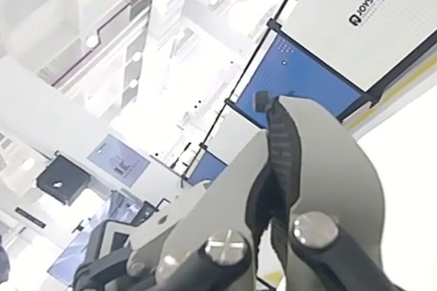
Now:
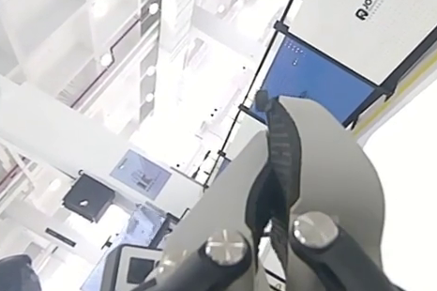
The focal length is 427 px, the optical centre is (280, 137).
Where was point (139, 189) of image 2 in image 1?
[116, 175]
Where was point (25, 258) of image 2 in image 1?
out of view
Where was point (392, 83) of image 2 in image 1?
[378, 90]
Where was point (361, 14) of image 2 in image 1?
[354, 20]
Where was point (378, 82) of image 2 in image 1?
[365, 88]
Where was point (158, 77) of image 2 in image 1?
[143, 64]
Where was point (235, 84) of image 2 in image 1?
[222, 78]
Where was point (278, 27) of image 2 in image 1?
[271, 25]
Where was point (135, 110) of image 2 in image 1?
[117, 95]
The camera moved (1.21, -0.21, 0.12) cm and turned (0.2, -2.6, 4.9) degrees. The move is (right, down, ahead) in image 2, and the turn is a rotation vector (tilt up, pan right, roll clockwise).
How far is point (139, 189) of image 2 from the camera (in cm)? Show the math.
In image 1: (116, 175)
Lens distortion: small
With the camera's turn undone = (116, 175) rotated by (-0.2, 2.6, -4.9) degrees = (142, 189)
Shift in x = 142 - 139 = 3 px, too small to triangulate
Estimated depth ≈ 486.1 cm
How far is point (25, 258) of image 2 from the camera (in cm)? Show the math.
In image 1: out of view, so can't triangulate
Estimated depth ≈ 169.8 cm
